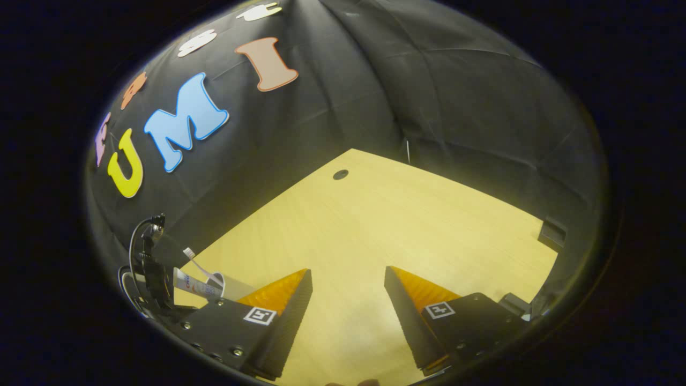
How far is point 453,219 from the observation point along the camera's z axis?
0.847ft

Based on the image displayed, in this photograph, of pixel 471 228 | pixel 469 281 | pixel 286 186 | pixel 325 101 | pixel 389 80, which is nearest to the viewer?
pixel 469 281

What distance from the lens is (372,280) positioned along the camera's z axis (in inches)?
9.19

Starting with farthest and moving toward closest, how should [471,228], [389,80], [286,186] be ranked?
[286,186]
[389,80]
[471,228]

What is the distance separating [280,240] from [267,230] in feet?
0.292

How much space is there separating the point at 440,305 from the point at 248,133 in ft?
2.033

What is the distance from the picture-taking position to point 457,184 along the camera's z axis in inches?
12.14

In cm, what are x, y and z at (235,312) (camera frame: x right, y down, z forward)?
(-5.5, 6.2, 6.6)

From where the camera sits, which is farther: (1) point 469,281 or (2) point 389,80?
(2) point 389,80

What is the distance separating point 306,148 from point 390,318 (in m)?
0.604

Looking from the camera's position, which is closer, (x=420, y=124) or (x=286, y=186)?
(x=420, y=124)

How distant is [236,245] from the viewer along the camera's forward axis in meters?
0.499

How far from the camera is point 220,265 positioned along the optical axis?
0.455m

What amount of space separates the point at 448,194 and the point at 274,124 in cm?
54.4

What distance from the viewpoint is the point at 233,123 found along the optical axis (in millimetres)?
416

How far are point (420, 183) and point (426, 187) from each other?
0.023 m

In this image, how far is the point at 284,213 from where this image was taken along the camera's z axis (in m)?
0.504

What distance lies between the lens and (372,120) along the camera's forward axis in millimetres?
570

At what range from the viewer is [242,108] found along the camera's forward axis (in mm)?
400

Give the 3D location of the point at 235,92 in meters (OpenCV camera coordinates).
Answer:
(-0.315, -0.409, 0.353)

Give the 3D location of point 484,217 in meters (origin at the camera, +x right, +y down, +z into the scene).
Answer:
(0.253, 0.014, 0.227)

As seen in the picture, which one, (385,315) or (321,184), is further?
(321,184)

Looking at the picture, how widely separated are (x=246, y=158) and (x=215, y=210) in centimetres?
25.6
